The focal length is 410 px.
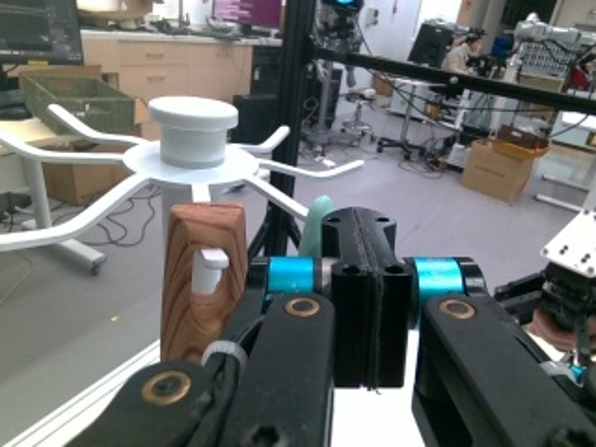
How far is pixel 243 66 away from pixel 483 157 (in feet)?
7.018

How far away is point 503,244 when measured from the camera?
243.0 centimetres

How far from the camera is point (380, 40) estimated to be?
15.538 feet

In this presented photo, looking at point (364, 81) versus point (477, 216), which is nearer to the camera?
point (477, 216)

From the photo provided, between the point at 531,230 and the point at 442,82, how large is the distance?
192.4 centimetres

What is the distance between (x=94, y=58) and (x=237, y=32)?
1.455m

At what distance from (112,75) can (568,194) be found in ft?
12.080

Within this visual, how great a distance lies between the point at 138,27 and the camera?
9.270ft

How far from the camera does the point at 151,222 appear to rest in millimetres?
2208

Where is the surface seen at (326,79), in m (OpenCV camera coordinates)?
(0.265, -1.306, 3.644)

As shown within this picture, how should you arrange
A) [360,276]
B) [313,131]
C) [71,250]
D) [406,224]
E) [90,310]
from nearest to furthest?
1. [360,276]
2. [90,310]
3. [71,250]
4. [406,224]
5. [313,131]

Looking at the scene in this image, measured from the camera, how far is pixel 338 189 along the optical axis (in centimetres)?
291.2

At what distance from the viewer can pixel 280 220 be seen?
1697 mm

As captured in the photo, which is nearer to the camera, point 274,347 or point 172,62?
point 274,347

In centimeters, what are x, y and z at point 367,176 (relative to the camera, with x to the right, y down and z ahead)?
(56.2, -38.0, 321.6)

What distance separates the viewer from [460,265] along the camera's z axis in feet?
0.286

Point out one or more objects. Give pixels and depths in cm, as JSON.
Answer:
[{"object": "cardboard boxes", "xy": [500, 166], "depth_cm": 301.2}, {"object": "monitors", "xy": [0, 28], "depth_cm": 146.2}]

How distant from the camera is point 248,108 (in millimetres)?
3353
